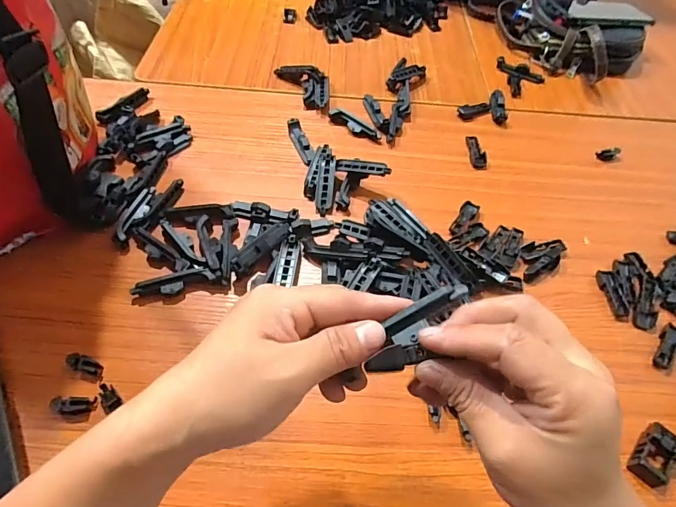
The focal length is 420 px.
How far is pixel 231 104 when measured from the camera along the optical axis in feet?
1.852

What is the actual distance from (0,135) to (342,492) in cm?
37.7

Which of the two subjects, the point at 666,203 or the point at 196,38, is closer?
the point at 666,203

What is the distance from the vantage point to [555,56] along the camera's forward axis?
64.5cm

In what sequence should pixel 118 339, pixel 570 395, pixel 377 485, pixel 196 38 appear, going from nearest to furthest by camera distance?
1. pixel 570 395
2. pixel 377 485
3. pixel 118 339
4. pixel 196 38

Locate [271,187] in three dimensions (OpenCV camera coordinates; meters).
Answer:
(-0.075, -0.075, 0.476)

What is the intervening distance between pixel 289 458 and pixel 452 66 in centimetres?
59.8

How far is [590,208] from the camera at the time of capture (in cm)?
49.0

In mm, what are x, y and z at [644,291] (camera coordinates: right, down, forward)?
(300, 37, 410)

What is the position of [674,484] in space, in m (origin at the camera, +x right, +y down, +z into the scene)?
(0.257, 0.177, 0.320)

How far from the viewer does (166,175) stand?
47.8 centimetres

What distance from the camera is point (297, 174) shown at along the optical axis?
0.487 metres

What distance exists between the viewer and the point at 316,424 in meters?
0.331

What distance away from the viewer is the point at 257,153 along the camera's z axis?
1.676ft

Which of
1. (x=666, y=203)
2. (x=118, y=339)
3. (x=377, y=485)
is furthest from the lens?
(x=666, y=203)

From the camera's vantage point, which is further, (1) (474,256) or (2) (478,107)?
(2) (478,107)

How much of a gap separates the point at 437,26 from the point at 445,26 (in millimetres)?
21

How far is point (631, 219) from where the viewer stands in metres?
0.487

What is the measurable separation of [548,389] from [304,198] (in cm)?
34.7

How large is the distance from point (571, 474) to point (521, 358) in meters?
0.048

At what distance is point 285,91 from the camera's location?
0.584 meters

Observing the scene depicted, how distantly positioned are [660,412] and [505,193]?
25.7 cm
